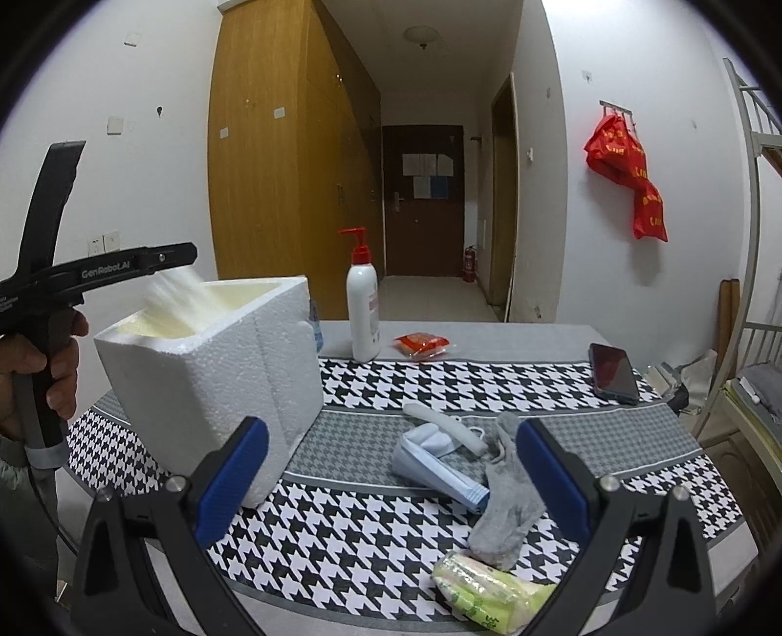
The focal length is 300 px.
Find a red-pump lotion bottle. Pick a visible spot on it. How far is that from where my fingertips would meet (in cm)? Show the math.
Where the fingertips would meet: pixel (394, 415), depth ≈ 12.9 cm
Red-pump lotion bottle: pixel (364, 304), depth ≈ 42.5 cm
Ahead = object depth - fingertip depth = 42.5 - 12.9 = 29.6 cm
Right of the fingertips ≈ -3.9 cm
Down from the fingertips ≈ -7.8 cm
Total distance = √(ahead² + right² + down²) = √(29.6² + (-3.9)² + (-7.8)²) = 30.9 cm
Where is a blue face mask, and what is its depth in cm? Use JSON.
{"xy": [435, 465], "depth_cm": 22.2}
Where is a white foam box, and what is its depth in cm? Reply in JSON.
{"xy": [215, 372], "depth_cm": 17.2}
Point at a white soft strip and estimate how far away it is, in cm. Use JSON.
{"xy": [445, 426], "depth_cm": 29.7}
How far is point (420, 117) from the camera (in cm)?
308.8
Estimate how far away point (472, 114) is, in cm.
296.8
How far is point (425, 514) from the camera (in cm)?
21.9
